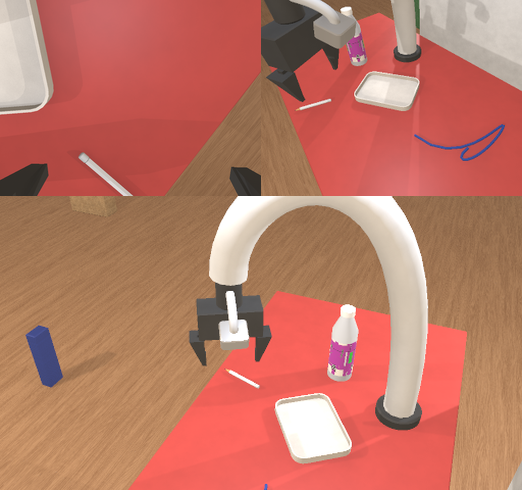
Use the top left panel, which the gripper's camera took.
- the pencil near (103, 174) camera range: 28.5 cm
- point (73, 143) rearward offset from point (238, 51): 4.1 cm
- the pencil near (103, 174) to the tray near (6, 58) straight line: 15.3 cm
